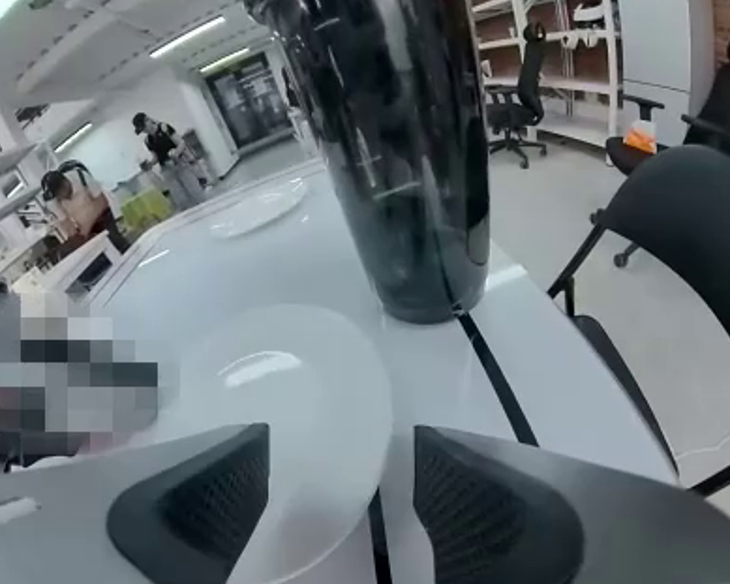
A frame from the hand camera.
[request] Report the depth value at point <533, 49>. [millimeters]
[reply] 1632 mm
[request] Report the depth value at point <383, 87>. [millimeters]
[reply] 81 mm
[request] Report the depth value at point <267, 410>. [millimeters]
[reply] 142 mm
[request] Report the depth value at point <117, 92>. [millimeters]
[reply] 3434 mm
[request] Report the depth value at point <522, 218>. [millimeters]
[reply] 1579 mm
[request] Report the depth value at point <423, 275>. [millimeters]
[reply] 128 mm
